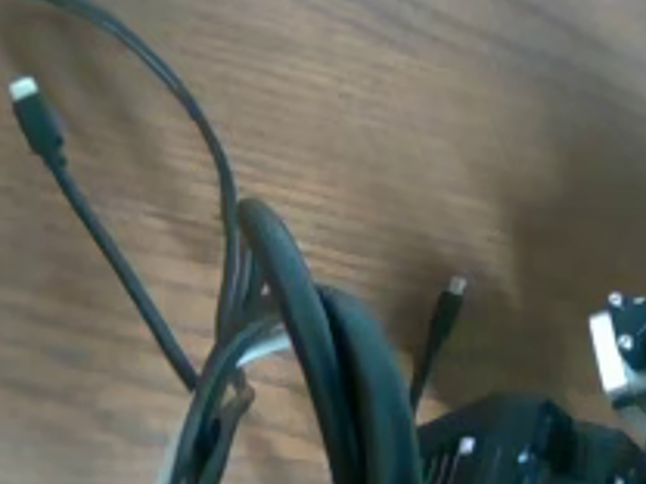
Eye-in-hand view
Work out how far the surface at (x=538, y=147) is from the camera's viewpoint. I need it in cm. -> around 49.7 centimeters
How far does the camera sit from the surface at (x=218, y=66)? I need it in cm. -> around 42.7 centimeters
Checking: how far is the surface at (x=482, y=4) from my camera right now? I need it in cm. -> around 49.7 centimeters
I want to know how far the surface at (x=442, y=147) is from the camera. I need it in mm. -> around 470 millimeters
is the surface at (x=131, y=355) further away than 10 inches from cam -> yes
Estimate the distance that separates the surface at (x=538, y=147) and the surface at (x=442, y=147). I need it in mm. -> around 58 millimeters
